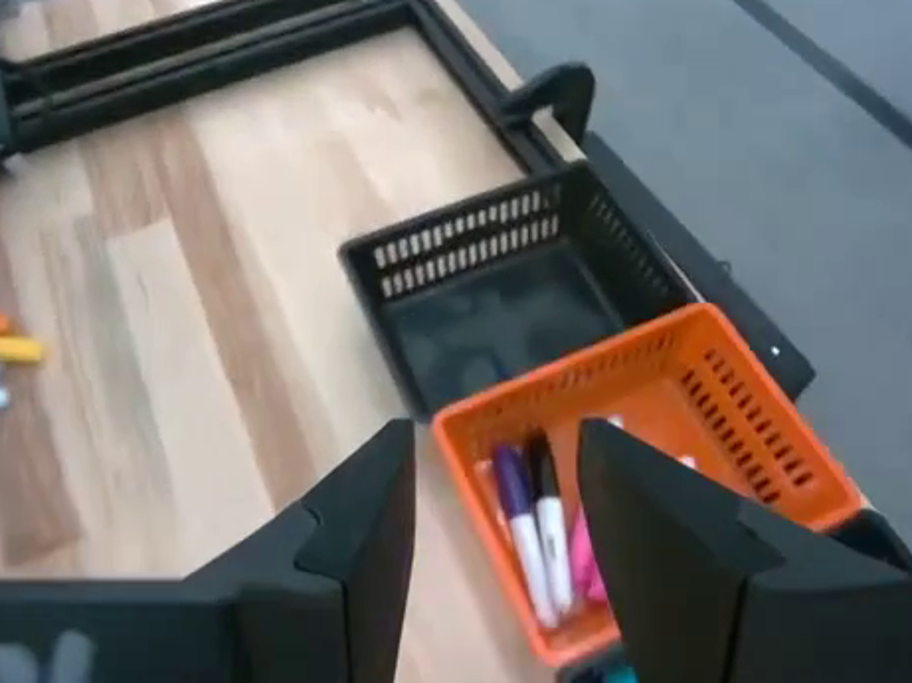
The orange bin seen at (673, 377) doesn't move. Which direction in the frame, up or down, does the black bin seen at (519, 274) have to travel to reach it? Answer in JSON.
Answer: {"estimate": "down"}
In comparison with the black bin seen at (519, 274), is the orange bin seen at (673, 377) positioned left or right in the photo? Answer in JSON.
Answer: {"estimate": "right"}
